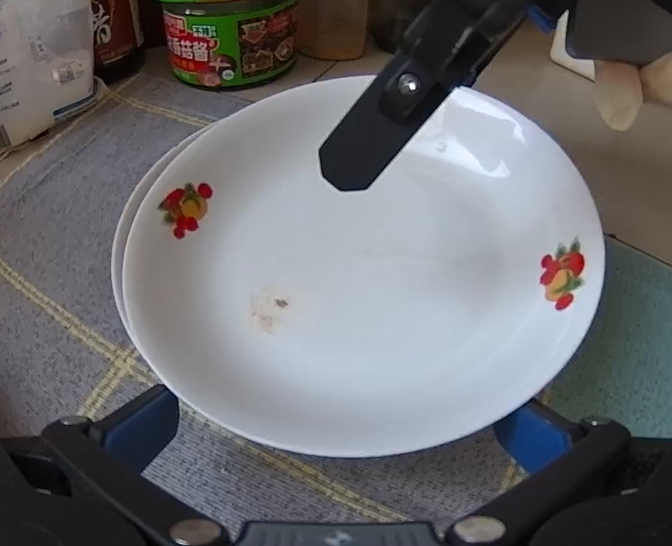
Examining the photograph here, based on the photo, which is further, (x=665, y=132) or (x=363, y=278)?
(x=665, y=132)

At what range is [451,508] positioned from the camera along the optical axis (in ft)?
0.51

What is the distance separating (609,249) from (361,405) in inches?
6.91

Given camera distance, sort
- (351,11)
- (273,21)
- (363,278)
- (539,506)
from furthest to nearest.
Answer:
(351,11)
(273,21)
(363,278)
(539,506)

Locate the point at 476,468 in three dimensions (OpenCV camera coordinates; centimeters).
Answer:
(5.2, 7.3, 16.5)

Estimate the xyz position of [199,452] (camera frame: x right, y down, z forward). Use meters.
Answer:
(-0.050, 0.066, 0.164)

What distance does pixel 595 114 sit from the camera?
33.0 centimetres

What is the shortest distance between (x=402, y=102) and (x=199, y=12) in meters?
0.21

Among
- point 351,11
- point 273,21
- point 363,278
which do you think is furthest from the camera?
point 351,11

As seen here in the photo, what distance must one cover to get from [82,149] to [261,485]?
231 millimetres

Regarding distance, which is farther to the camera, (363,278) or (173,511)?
(363,278)

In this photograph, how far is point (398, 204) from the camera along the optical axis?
21.0 centimetres

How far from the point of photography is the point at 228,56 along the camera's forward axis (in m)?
0.29

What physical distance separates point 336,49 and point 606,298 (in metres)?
0.26

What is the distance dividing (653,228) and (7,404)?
360mm

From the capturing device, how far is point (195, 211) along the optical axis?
0.19 metres

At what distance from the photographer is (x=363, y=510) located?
155 millimetres

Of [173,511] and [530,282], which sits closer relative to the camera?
[173,511]

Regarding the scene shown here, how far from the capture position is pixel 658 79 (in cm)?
14.1

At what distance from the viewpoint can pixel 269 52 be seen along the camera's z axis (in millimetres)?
302

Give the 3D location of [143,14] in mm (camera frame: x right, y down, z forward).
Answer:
(-152, -204, 322)

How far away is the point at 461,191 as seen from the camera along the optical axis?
0.20 m

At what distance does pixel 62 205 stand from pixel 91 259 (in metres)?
0.05
